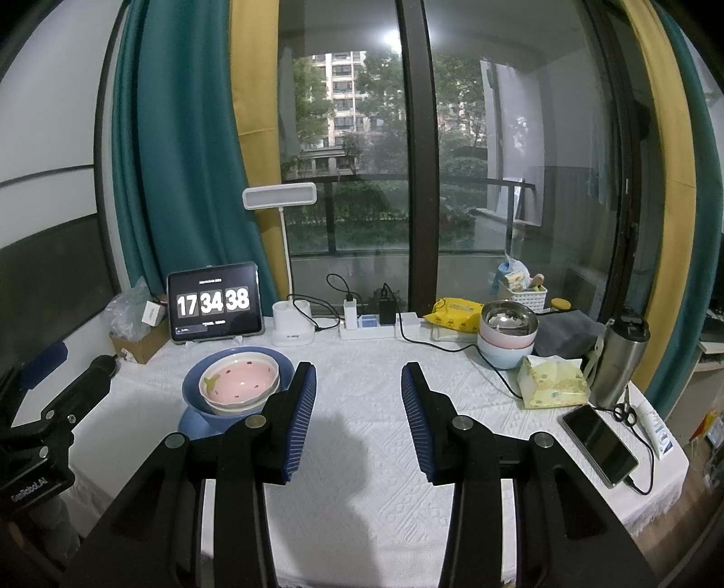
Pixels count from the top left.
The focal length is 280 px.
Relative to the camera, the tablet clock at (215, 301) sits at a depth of 61.9 centimeters.
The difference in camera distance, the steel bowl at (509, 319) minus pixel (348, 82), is -9.8 centimeters.
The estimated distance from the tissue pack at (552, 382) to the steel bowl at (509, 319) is 16.6 centimeters.
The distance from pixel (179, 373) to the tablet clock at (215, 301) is 20.1 centimeters.
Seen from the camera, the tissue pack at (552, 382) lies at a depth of 35.7 centimeters.
